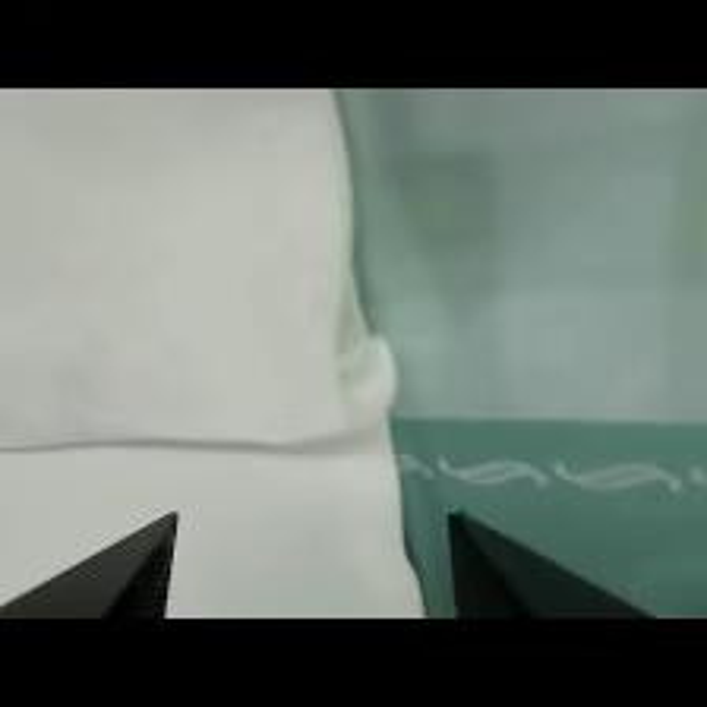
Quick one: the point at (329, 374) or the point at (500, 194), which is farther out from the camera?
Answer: the point at (329, 374)
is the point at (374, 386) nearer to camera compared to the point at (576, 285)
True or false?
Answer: false
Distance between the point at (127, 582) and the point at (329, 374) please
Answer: 108 mm
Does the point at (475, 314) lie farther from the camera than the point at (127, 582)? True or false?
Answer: true
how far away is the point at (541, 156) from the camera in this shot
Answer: 179 mm
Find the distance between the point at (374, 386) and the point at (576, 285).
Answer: 71 mm
